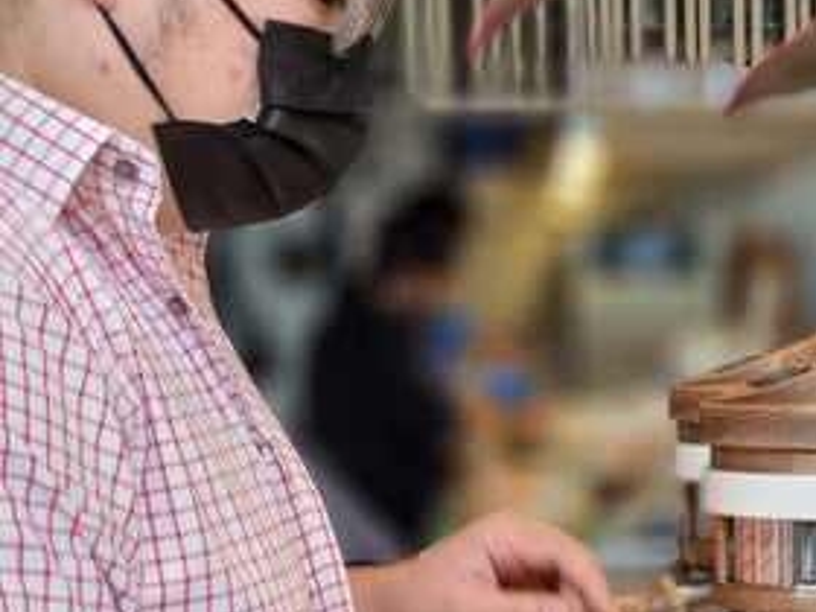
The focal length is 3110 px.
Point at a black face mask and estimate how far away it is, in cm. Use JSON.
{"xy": [278, 129], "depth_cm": 156.9}
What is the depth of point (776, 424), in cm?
163.0
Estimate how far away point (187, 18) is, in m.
1.502
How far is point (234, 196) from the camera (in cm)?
156.9
